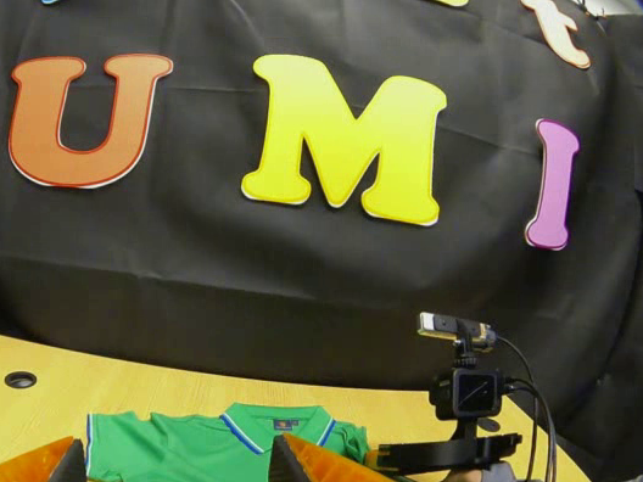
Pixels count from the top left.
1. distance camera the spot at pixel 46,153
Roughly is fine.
Estimated at 543 millimeters.
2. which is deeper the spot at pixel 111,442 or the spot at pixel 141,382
the spot at pixel 141,382
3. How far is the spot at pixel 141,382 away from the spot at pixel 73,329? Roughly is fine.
About 189 millimeters.
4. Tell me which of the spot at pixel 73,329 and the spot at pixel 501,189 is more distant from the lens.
The spot at pixel 501,189, it's more distant.
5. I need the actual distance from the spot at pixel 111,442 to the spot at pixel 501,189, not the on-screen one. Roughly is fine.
Around 782 millimeters, point to point.
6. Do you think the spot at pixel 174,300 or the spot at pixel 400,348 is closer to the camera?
The spot at pixel 174,300, by the look of it.
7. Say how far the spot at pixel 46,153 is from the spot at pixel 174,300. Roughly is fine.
379 millimeters or so.
